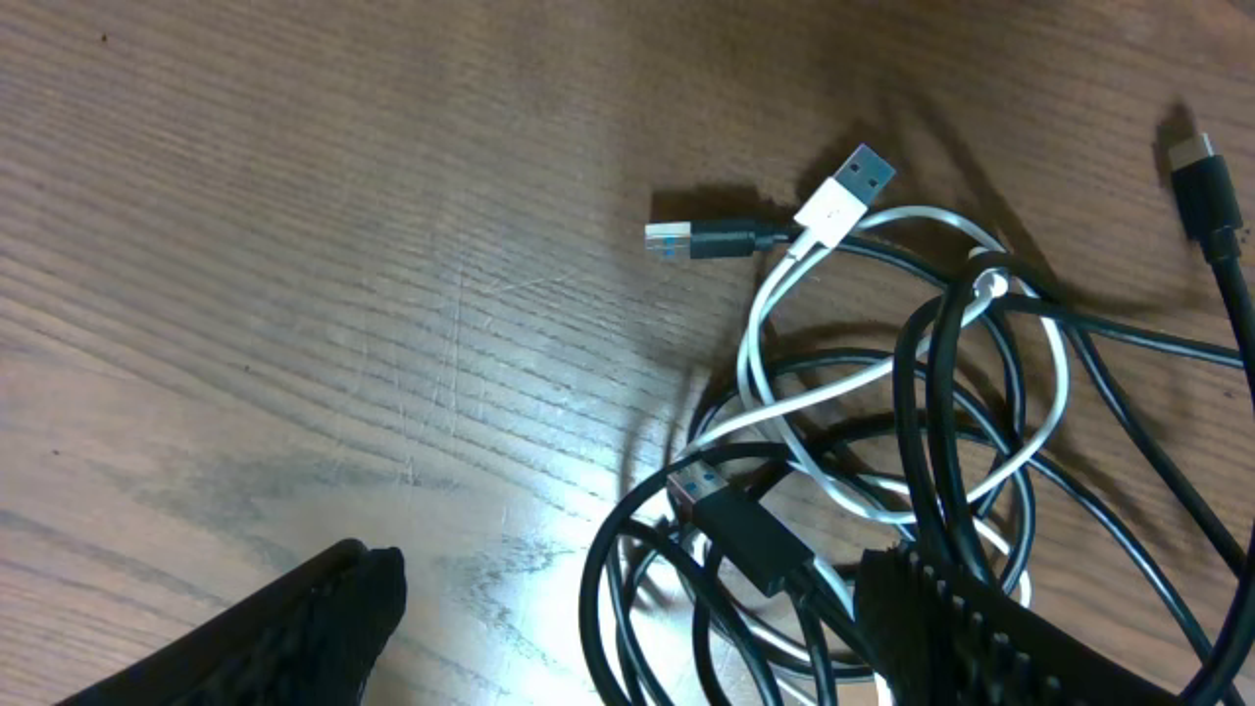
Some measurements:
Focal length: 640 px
**Question:** how big is the black USB plug @ (x=742, y=528) lengthwise
Report lengths in cm. A rough figure will do.
**Answer:** 4 cm

**Question:** What distance separates the black USB plug @ (x=742, y=528) from the camera? Report lengths in cm. A rough figure will do.
**Answer:** 15 cm

